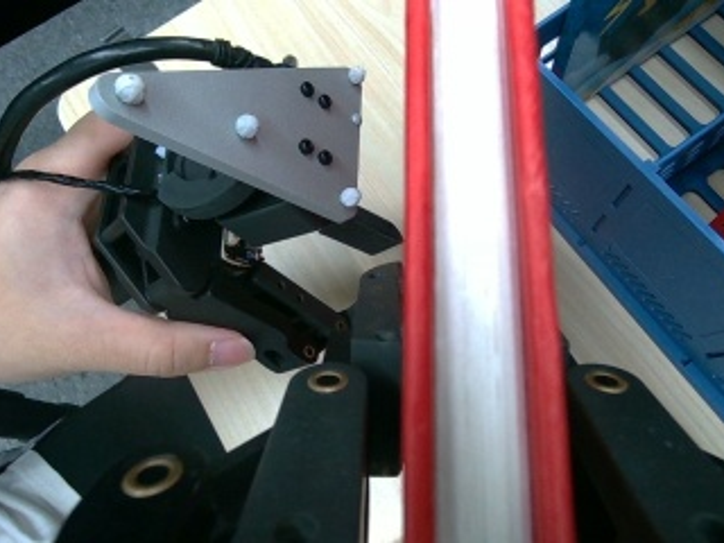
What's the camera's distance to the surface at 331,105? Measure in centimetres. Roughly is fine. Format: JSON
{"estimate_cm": 15}
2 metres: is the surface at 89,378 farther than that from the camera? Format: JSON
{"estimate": false}
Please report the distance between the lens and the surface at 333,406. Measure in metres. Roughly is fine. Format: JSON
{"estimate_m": 0.07}
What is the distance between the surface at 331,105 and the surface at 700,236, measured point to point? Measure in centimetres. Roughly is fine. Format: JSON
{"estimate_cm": 15}
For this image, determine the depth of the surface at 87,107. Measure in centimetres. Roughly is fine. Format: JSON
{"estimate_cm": 36}
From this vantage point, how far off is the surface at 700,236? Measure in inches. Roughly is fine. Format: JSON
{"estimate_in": 7}
